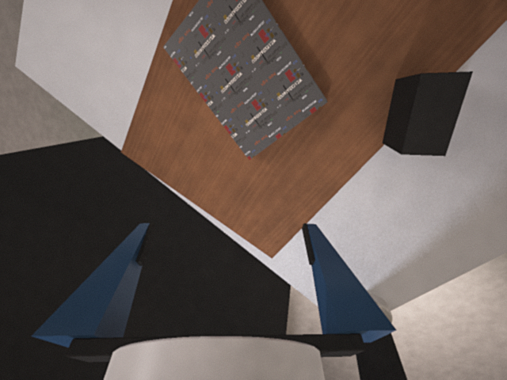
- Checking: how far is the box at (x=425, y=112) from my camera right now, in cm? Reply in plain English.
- I'd say 24.0 cm.
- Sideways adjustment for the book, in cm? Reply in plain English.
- It comes to 0.8 cm right.
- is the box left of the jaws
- No.
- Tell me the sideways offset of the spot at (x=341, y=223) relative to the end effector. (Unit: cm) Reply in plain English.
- Roughly 17.7 cm right.
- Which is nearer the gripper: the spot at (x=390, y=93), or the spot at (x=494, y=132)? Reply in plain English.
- The spot at (x=390, y=93) sits closer.
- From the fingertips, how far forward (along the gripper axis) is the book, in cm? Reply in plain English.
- 26.0 cm more.
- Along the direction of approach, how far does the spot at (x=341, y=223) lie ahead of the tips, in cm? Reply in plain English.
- 14.8 cm more.
